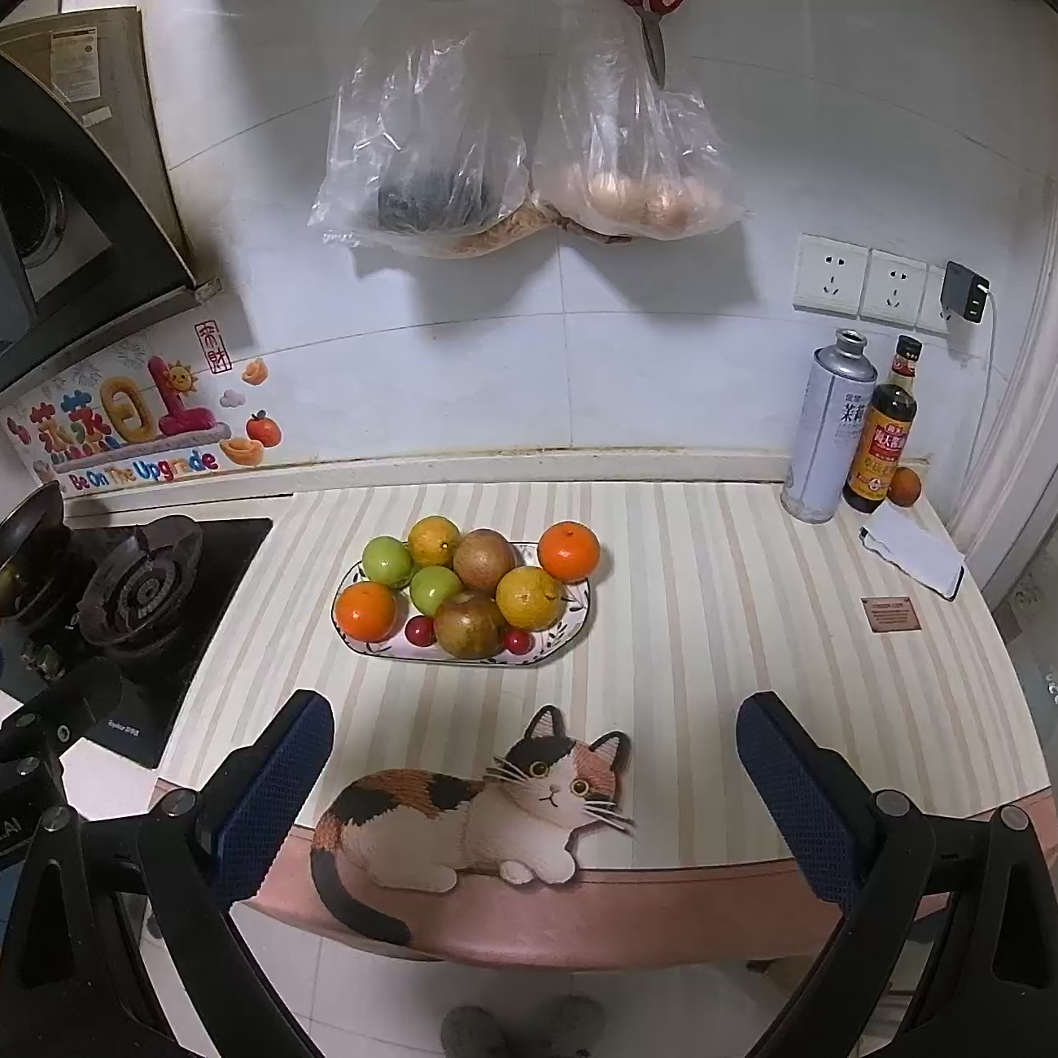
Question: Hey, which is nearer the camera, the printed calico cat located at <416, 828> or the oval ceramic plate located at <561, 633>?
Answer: the printed calico cat

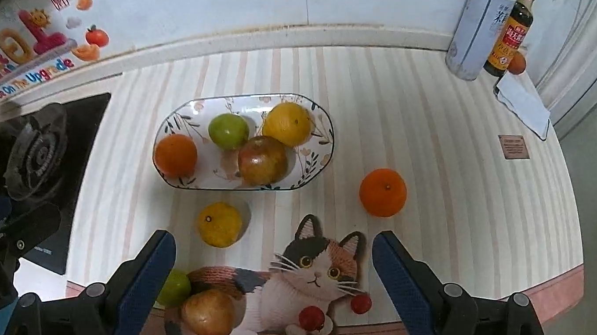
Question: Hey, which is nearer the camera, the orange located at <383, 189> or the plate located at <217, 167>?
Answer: the orange

